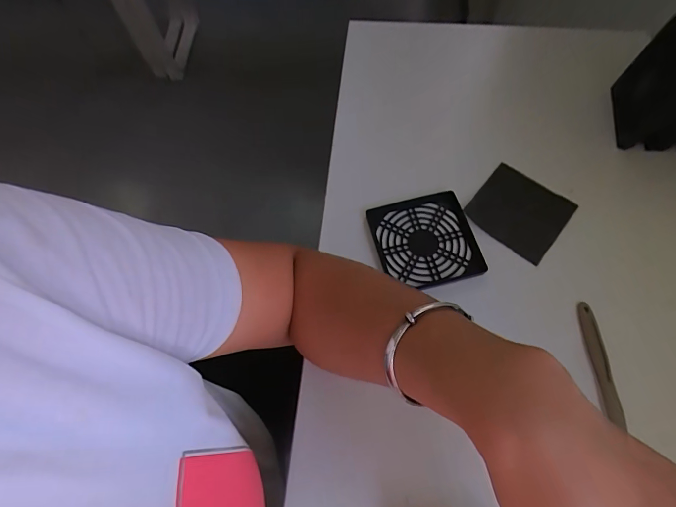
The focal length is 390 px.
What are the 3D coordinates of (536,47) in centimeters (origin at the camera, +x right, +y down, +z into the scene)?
(31.4, -32.6, 61.2)

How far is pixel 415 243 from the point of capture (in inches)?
15.81

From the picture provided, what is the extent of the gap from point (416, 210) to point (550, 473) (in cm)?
29.9

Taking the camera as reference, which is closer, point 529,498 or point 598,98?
point 529,498

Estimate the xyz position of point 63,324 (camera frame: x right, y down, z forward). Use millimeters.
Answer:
(-110, 28, 155)

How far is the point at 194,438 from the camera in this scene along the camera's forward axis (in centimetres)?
21.2

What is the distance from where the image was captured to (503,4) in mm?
1190

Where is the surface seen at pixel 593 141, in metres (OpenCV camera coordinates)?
(0.479, -0.209, 0.726)

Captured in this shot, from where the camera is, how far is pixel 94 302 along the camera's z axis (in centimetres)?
16.8

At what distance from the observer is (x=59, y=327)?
0.15m

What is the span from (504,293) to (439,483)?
7.00 inches

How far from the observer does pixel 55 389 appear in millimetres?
157

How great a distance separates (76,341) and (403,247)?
0.986 feet

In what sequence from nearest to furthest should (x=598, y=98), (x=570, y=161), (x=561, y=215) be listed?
(x=561, y=215) < (x=598, y=98) < (x=570, y=161)

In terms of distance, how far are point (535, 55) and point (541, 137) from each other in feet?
0.61

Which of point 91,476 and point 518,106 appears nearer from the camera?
point 91,476

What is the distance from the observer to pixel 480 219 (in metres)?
0.41

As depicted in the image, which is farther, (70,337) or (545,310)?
(545,310)

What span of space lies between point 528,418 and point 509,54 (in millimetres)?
645

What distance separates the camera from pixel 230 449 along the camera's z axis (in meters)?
0.23

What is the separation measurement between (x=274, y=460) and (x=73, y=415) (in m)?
0.36

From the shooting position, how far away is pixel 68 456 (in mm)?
160

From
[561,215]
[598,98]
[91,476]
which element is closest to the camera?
[91,476]
